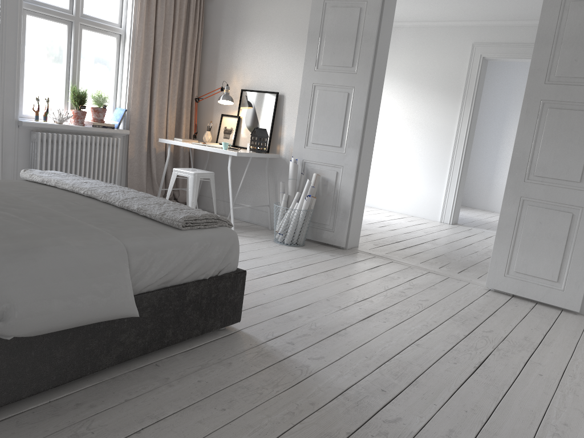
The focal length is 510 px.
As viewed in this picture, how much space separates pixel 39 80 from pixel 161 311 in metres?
3.34

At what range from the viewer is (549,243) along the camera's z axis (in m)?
3.72

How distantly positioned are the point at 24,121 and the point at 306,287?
2823 millimetres

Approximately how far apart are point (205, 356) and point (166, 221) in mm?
636

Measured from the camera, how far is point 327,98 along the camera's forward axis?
15.3 feet

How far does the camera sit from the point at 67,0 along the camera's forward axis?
458 cm

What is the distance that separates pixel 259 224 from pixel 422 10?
3706mm

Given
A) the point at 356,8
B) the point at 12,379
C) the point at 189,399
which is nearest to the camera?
the point at 12,379

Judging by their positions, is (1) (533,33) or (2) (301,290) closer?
(2) (301,290)

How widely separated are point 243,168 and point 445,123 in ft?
10.9

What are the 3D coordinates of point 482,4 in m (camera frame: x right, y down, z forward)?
(2.28, -2.55, 6.06)

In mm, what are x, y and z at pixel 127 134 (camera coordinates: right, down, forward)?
(-1700, -851, 5224)

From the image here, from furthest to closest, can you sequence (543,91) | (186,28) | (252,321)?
(186,28)
(543,91)
(252,321)

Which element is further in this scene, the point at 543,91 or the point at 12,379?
the point at 543,91

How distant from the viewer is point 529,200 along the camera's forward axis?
378 centimetres

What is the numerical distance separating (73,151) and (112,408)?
11.3 ft

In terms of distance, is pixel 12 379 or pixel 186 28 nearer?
pixel 12 379

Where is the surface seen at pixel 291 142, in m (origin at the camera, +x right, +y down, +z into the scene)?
(-0.01, -0.75, 5.09)

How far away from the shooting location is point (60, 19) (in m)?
4.55

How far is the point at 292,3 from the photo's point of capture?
496 centimetres

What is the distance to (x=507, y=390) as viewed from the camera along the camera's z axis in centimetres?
235

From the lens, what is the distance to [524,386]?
2.39m

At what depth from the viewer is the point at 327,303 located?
3.20 metres
